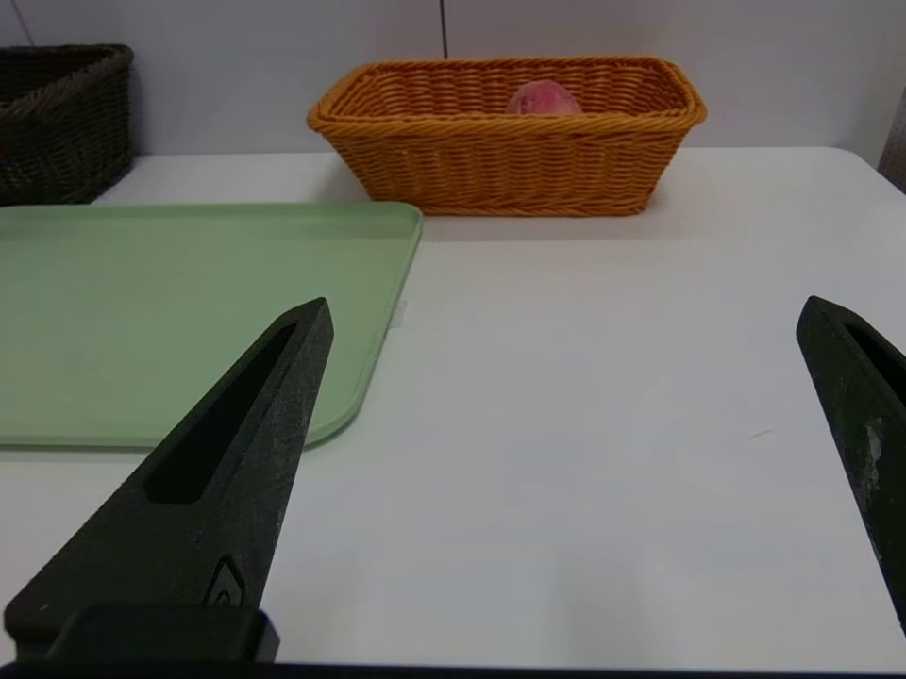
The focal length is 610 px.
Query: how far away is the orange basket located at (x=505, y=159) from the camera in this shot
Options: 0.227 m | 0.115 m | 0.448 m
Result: 0.448 m
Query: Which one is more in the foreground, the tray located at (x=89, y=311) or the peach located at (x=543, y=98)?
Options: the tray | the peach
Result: the tray
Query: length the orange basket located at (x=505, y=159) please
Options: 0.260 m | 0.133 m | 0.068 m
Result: 0.260 m
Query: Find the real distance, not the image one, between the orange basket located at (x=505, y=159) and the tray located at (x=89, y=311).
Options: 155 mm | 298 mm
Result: 298 mm
